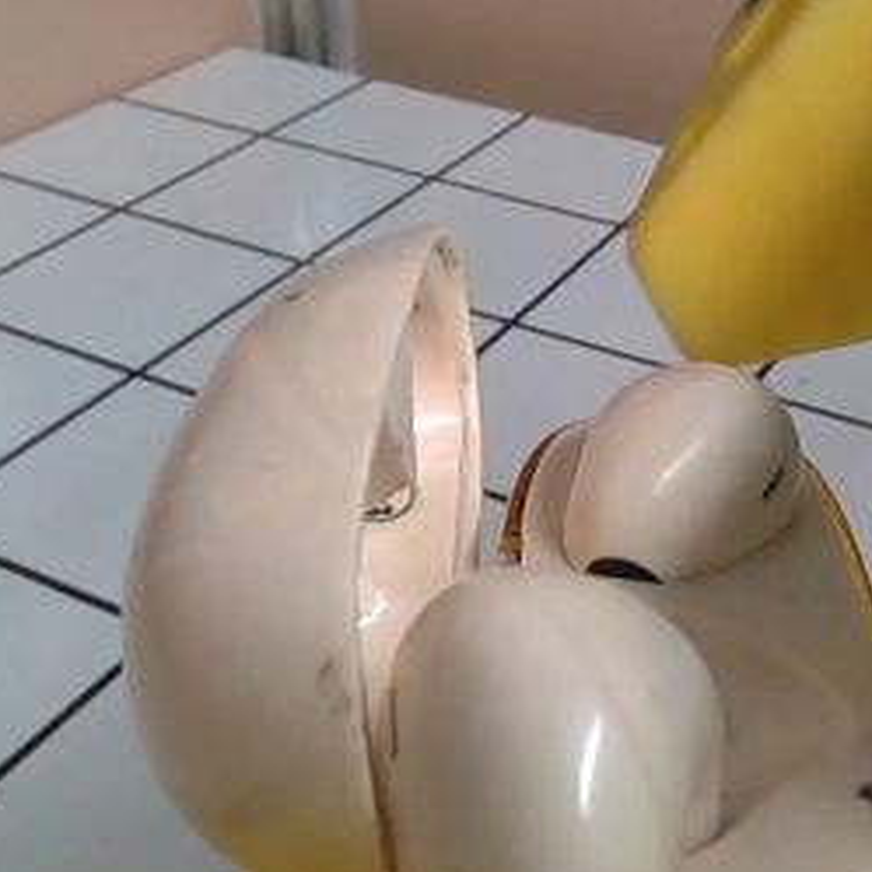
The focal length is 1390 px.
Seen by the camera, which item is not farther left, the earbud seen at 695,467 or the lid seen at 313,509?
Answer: the earbud
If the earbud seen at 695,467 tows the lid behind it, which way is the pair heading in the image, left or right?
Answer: right
